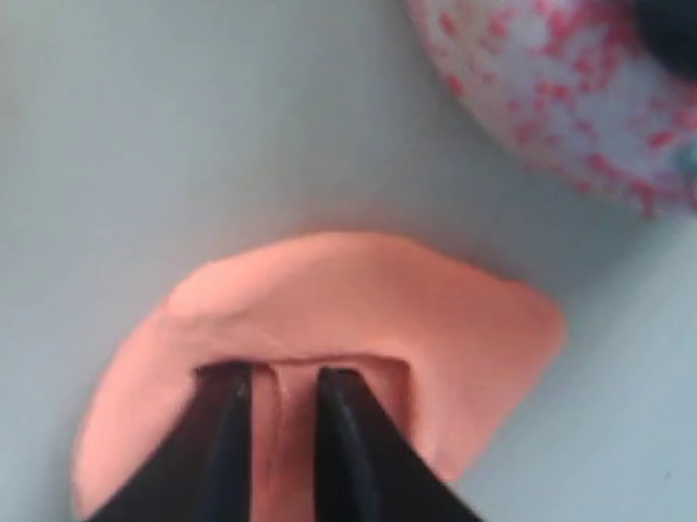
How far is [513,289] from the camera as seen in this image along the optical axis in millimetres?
128

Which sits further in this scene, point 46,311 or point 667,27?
point 46,311

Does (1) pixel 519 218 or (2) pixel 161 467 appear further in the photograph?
(1) pixel 519 218

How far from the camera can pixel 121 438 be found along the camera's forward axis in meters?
0.126

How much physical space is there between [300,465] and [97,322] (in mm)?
40

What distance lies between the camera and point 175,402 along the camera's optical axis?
4.85 inches

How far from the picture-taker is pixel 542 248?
13.0cm

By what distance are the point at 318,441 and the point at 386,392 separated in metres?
0.018

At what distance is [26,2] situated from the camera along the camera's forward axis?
105 mm

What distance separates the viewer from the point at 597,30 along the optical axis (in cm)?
7.9

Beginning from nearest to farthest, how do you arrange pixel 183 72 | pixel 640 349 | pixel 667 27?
pixel 667 27, pixel 183 72, pixel 640 349

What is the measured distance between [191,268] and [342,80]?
0.124 ft

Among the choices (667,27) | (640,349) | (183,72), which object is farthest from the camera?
(640,349)

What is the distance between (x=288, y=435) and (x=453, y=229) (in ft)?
0.137

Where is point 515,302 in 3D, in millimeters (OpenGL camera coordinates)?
(26, -6, -128)

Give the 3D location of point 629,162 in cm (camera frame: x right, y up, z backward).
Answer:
(3.0, 1.1, -8.8)

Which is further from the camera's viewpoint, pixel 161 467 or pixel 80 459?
pixel 80 459

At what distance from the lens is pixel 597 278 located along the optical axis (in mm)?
134

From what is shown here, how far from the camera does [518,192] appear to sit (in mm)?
126

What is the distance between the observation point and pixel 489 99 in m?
0.089

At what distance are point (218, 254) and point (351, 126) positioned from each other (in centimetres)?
2.9

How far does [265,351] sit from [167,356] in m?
0.015

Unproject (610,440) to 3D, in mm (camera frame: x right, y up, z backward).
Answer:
(46, -32, -146)
